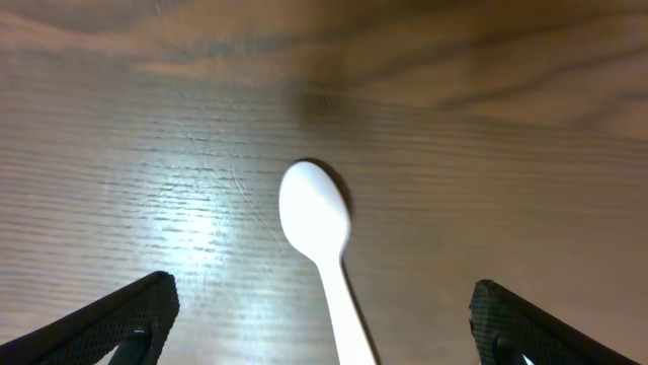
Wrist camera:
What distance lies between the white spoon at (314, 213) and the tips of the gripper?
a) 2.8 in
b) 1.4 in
a)
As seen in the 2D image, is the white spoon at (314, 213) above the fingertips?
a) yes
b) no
a)
